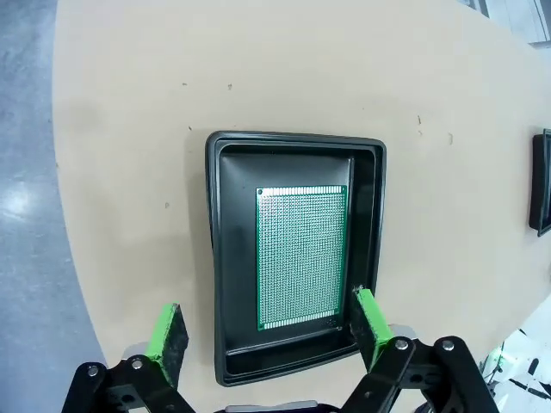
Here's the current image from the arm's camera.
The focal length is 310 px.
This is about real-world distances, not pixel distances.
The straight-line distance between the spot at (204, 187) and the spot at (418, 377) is 17.4 centimetres.
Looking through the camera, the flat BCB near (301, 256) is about 25.1 centimetres away.
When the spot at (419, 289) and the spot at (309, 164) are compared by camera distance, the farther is the spot at (419, 289).
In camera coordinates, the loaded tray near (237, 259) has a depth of 22.8 centimetres.
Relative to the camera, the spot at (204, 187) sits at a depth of 21.2 centimetres.
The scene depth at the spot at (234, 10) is 19.7 centimetres.
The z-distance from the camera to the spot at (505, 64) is 33.9 centimetres.
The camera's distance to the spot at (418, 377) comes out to 9.0 centimetres.
